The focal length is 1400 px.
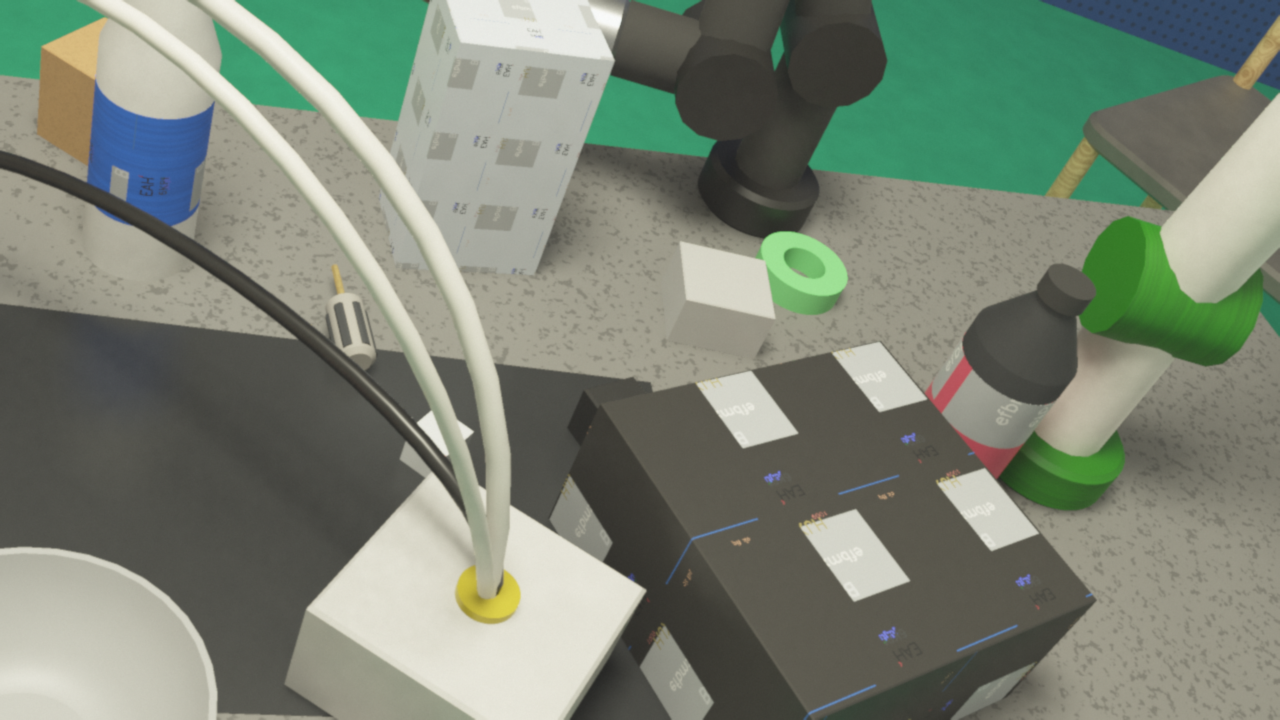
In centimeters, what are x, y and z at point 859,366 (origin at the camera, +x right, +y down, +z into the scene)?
(12.4, 0.4, 79.6)

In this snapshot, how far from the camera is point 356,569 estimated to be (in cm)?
62.6

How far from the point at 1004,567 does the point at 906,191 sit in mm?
482

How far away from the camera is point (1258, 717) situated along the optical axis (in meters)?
0.84

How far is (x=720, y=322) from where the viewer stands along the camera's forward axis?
2.944 feet

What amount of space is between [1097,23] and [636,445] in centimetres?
284.2

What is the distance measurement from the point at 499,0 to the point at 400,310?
0.36m

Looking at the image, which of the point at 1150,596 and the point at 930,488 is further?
the point at 1150,596

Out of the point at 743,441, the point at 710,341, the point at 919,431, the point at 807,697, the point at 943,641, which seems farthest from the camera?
the point at 710,341

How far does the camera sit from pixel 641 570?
702 millimetres

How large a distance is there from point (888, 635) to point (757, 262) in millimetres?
337

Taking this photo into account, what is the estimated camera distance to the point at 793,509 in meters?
0.70

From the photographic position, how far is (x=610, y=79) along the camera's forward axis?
2.36 metres

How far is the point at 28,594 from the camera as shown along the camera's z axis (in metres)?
0.61

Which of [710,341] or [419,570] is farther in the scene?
[710,341]

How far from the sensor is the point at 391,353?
818mm

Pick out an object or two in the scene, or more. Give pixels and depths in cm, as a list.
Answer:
- bottle (1013, 366): 80.3 cm

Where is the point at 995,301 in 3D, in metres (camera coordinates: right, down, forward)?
(0.270, -0.044, 1.065)
